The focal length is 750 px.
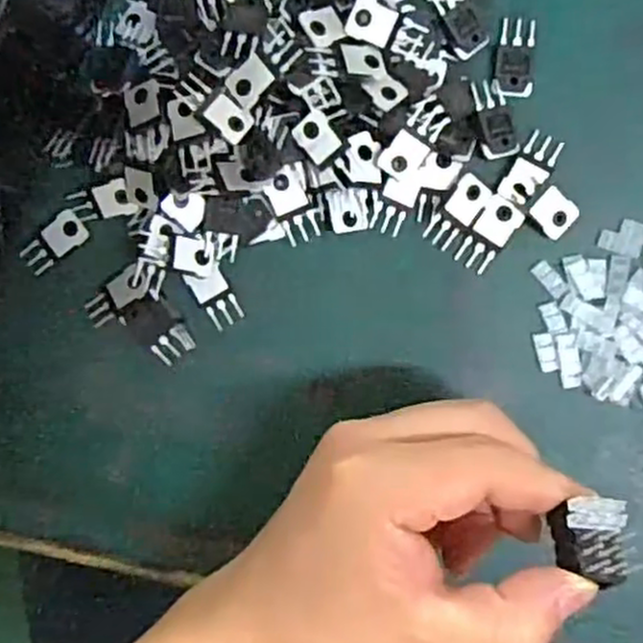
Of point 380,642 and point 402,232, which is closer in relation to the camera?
point 380,642

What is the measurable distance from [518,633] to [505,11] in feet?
0.762

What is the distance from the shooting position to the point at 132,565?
32.0cm

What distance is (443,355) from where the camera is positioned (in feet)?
1.018

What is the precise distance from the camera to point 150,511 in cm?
31.9

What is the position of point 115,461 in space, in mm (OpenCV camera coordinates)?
(-88, 60, 319)

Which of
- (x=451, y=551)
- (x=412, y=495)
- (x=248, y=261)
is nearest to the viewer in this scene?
(x=412, y=495)

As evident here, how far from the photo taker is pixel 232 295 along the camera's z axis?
31.1 centimetres

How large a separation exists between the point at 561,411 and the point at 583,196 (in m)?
0.087

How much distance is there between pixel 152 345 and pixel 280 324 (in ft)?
0.180

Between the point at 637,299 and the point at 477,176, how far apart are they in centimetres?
8.0

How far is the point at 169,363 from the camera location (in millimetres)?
314

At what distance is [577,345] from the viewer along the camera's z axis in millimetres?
302

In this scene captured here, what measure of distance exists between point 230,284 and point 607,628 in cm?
20.5

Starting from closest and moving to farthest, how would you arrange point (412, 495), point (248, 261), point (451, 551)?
point (412, 495)
point (451, 551)
point (248, 261)

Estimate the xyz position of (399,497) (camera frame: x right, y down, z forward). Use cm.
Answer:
(2.4, 5.4, 23.4)

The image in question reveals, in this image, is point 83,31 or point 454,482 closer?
point 454,482

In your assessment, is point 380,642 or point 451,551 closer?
point 380,642

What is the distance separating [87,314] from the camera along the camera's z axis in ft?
1.025

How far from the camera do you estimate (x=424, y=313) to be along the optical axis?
309mm

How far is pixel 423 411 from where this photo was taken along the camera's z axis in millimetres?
255

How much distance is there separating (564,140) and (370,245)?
3.48 inches

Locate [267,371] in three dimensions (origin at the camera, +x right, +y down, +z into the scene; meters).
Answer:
(-0.023, 0.021, 0.317)
